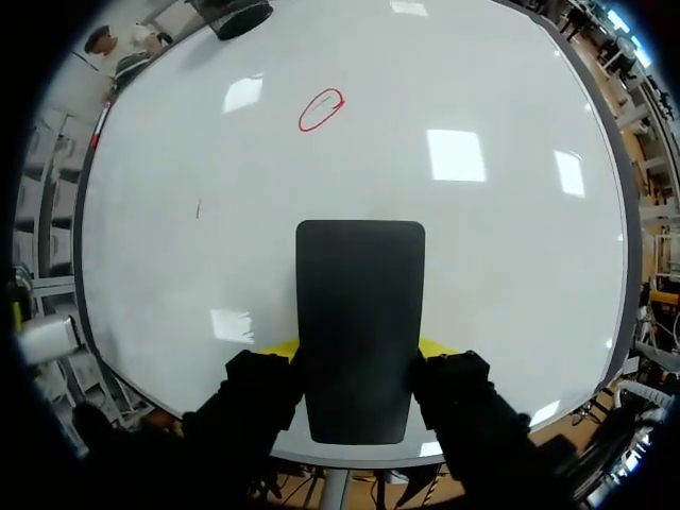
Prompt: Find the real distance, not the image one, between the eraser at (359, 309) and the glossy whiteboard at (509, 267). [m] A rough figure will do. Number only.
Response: 0.11

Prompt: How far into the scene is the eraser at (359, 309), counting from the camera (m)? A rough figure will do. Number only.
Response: 0.08

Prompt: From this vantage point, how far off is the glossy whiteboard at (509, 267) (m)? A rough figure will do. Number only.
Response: 0.13

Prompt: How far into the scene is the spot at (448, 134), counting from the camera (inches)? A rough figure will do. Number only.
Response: 5

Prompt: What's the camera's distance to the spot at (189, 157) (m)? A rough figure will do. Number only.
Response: 0.15

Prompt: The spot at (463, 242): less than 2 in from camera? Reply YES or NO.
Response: NO

